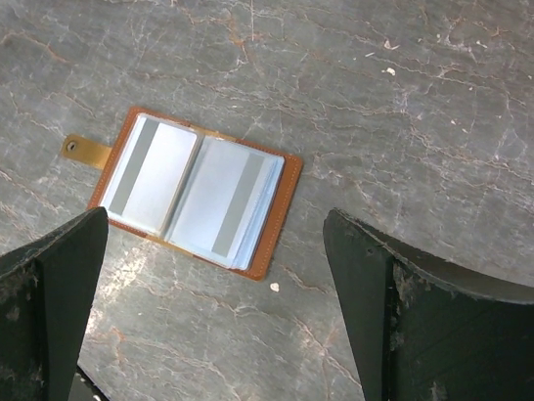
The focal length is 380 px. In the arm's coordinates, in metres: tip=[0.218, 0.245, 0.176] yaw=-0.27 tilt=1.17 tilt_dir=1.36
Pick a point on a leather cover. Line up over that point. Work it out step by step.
Leather cover: at (293, 164)
Going straight down, the gripper lands at: (245, 247)
Error right in the picture: about 0.041 m
Error up in the picture: about 0.065 m
Picture right, in the arm's axes = (cos(yaw), sin(yaw)) = (cos(-0.27), sin(-0.27)) = (0.964, -0.267)
Picture up, in the arm's axes = (-sin(yaw), cos(yaw)) = (0.267, 0.964)
Move = error right * picture right + error up * picture up = 0.041 * (0.964, -0.267) + 0.065 * (0.267, 0.964) = (0.057, 0.052) m
Target = tip + move = (0.218, 0.245) + (0.057, 0.052) = (0.275, 0.297) m
Distance to move = sqrt(0.057^2 + 0.052^2) = 0.077 m
Lined up before moving (within 0.02 m)? 0.077 >= 0.02, so no
